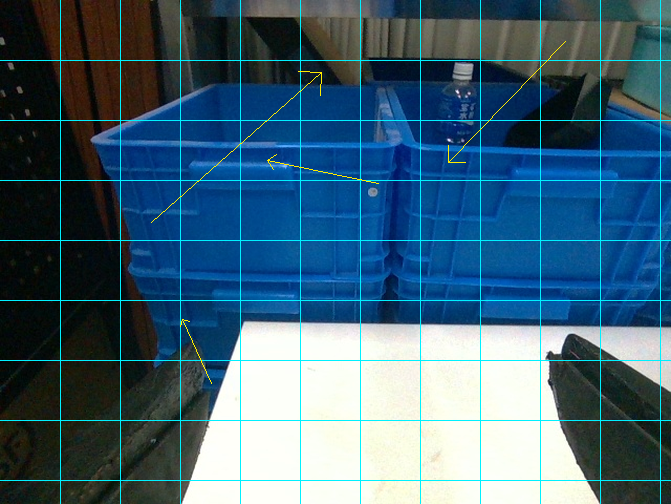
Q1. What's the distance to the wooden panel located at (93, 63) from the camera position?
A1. 76.0 cm

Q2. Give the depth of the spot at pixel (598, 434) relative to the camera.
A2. 8.5 cm

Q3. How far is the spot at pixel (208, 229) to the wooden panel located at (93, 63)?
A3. 53.5 cm

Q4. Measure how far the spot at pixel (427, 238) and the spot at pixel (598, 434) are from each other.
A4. 38.9 cm

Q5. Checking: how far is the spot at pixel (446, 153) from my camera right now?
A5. 41.0 cm

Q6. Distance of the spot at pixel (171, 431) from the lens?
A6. 8.1 cm

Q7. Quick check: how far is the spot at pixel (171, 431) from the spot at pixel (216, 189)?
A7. 38.2 cm

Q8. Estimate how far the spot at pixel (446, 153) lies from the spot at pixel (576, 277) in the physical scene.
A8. 22.3 cm

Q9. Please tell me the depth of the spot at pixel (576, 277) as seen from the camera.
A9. 48.5 cm

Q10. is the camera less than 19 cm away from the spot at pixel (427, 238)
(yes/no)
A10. no

